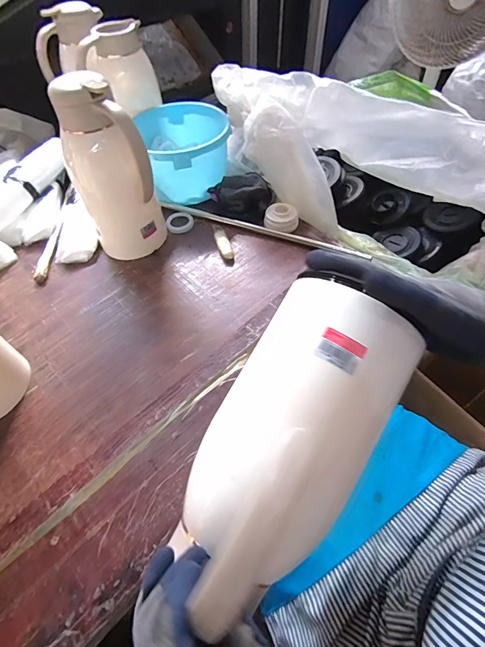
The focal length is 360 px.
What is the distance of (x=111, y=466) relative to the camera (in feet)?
1.51

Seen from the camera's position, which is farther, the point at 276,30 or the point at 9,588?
the point at 276,30

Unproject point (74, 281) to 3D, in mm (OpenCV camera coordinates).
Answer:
(-309, -77, 660)

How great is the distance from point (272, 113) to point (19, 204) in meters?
0.53

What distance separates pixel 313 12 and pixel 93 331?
6.999ft

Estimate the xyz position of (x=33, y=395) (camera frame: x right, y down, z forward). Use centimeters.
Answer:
(-30.6, 10.6, 52.6)

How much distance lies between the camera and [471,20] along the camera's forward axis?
39.07 inches

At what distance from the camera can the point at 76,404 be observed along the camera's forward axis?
1.688 ft

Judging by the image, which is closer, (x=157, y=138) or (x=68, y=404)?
(x=68, y=404)

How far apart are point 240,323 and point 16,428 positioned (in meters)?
0.36

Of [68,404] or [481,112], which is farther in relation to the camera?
[481,112]

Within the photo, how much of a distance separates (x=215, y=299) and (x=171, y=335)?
10.2 cm

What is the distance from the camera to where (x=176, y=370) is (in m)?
0.54

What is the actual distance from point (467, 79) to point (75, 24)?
4.274ft

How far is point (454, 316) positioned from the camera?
0.27 meters

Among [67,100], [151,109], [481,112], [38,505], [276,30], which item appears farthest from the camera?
[276,30]

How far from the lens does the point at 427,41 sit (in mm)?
1045

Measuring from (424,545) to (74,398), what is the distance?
49.1 centimetres

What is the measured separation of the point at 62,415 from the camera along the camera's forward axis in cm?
50.6

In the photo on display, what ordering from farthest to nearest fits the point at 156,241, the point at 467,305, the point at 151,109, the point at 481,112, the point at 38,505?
1. the point at 481,112
2. the point at 151,109
3. the point at 156,241
4. the point at 38,505
5. the point at 467,305

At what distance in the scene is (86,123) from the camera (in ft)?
1.73

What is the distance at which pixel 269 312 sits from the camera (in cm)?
59.8

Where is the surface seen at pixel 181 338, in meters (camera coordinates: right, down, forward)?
(-0.097, 0.024, 0.569)
